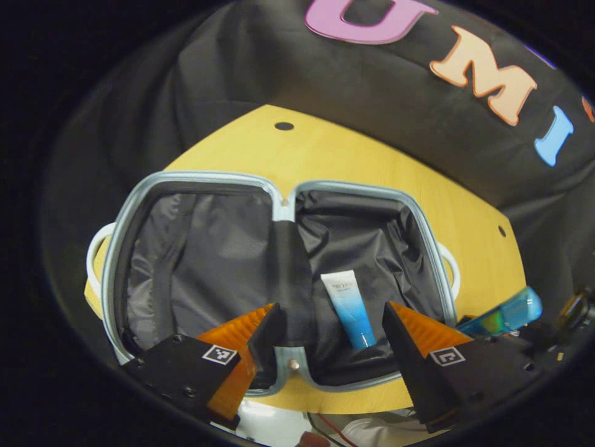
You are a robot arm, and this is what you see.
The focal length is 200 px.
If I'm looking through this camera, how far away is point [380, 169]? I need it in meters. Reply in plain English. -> Point [380, 169] sits 0.467 metres from the camera.
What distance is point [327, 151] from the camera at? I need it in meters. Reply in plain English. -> From the look of it, point [327, 151] is 0.464 metres from the camera.
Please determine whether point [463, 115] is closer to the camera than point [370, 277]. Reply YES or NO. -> NO
